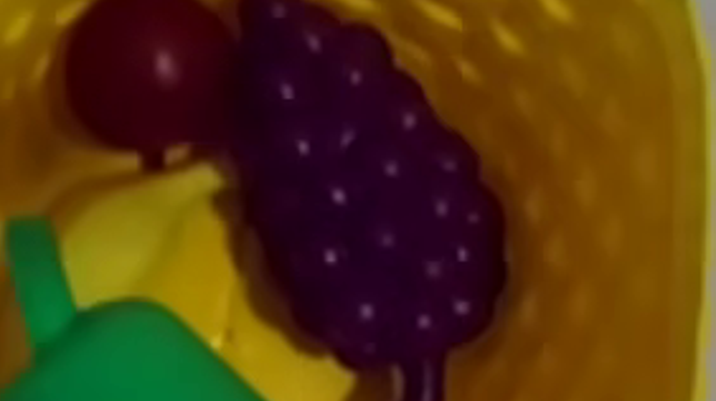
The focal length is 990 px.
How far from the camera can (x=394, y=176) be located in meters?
0.273

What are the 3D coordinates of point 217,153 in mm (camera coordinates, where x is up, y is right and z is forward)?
(14, -42, 289)

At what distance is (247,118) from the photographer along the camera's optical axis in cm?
27.6

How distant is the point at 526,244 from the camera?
27.7cm

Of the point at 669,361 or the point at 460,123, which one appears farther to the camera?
the point at 460,123

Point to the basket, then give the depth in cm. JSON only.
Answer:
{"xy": [643, 105], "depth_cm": 23.4}

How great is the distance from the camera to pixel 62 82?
276 millimetres

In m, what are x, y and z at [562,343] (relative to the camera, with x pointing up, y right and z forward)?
(-0.037, 0.054, 0.254)

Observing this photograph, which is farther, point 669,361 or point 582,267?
point 582,267

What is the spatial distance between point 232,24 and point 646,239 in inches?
5.38

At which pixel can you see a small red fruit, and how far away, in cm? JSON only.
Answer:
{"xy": [151, 64], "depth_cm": 27.1}

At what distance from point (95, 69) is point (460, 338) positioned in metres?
0.128

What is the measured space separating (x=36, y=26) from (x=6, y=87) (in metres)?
0.020

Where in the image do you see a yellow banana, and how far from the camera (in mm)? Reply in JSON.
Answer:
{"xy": [151, 244], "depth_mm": 278}

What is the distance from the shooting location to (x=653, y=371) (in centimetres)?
21.6

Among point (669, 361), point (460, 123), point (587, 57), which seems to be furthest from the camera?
point (460, 123)

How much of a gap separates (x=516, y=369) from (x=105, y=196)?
12.8cm

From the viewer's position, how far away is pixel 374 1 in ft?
0.933

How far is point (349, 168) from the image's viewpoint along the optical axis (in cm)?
27.1

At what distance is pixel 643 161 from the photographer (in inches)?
9.17
